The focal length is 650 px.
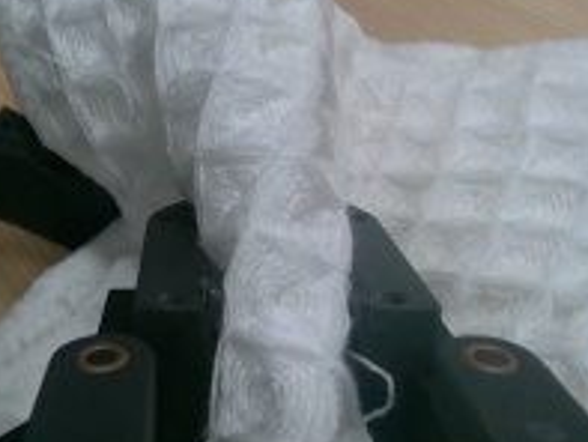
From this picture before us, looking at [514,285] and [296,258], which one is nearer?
[296,258]

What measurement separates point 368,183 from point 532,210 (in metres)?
0.03

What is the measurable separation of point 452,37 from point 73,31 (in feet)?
0.41

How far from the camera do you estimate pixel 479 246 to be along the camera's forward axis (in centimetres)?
10.7

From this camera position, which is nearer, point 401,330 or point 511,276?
point 401,330

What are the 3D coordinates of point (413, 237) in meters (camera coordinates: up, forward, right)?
(-0.003, 0.111, 0.019)

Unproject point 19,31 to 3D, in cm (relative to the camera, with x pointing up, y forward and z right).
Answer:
(2.8, 9.2, -4.1)

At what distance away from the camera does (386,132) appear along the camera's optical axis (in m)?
0.13

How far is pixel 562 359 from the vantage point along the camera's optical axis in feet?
0.32

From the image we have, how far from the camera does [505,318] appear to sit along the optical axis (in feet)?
0.34

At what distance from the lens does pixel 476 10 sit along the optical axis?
0.19 metres

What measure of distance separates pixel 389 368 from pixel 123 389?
31mm

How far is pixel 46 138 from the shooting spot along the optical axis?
0.10m

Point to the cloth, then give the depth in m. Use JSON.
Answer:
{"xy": [496, 186], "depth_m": 0.115}

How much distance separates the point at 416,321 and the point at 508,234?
0.04m

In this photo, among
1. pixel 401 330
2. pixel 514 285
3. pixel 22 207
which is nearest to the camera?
pixel 401 330

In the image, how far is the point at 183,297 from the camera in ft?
0.24

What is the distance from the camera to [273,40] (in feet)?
0.28
